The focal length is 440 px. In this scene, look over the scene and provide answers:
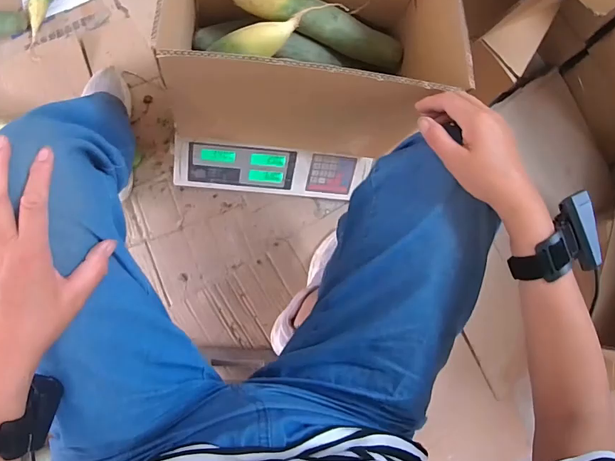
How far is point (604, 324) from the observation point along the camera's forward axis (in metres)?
0.696

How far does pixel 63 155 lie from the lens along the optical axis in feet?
0.948

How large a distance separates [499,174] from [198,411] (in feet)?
1.178

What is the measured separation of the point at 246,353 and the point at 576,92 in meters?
0.996

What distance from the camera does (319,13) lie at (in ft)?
1.816

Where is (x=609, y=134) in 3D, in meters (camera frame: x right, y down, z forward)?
(0.785, -0.205, 0.907)

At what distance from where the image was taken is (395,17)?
1.987 feet

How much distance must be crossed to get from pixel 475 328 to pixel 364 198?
1.793 feet

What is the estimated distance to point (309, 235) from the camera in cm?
79.4

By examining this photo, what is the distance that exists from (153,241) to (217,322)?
7.05 inches

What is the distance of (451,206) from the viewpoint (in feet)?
1.259

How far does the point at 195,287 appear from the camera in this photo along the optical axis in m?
0.727

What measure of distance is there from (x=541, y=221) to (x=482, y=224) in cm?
6.5

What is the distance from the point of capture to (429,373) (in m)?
0.425

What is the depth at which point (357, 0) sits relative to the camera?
56.9 centimetres

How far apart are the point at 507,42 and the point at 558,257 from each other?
51.5 cm

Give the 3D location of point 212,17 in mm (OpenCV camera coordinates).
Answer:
(-141, -334, 619)

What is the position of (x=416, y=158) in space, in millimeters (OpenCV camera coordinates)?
(106, -66, 409)
